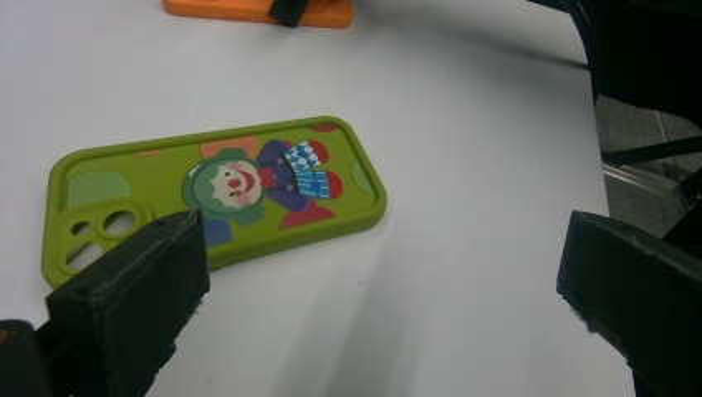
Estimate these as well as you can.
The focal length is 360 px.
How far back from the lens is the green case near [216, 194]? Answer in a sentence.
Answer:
Its depth is about 17.3cm.
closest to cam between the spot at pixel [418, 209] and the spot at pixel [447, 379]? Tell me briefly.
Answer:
The spot at pixel [447, 379], it seems.
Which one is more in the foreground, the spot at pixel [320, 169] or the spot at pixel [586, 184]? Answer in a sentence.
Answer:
The spot at pixel [320, 169] is nearer the lens.
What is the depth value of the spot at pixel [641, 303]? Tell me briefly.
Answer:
Around 6.7cm.
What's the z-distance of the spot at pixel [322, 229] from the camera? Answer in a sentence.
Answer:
It's roughly 17.2cm from the lens.
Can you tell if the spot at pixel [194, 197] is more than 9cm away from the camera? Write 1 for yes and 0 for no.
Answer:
1
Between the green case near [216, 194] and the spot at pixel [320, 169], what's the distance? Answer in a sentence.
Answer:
I get 5.4cm.
